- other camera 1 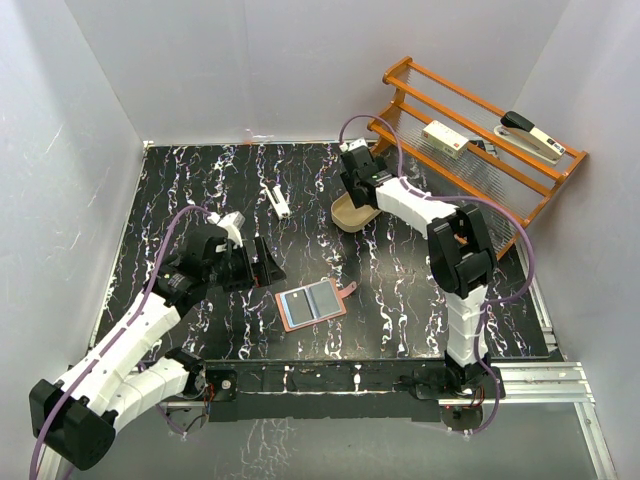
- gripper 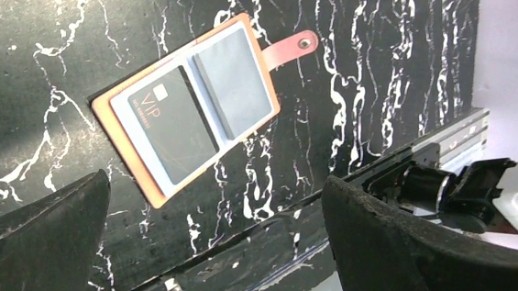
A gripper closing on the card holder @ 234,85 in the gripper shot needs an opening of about 0.10 m.
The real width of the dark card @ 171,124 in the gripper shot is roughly 0.05 m.
